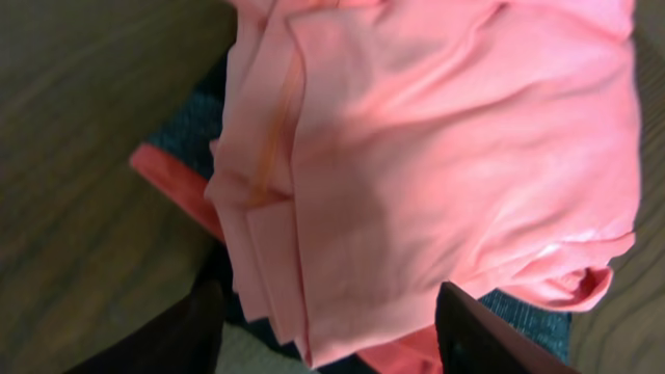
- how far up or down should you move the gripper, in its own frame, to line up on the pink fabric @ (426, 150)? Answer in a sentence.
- The gripper's vertical error to the pink fabric @ (426, 150), expressed in its own frame, is 2.7 centimetres up.
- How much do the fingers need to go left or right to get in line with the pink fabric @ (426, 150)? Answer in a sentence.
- The lateral offset of the pink fabric @ (426, 150) from the gripper fingertips is 3.9 centimetres to the right.
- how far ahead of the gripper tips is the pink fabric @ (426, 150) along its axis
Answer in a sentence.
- Counting only the direction the gripper points, the pink fabric @ (426, 150) is ahead of the jaw tips by 5.9 centimetres.
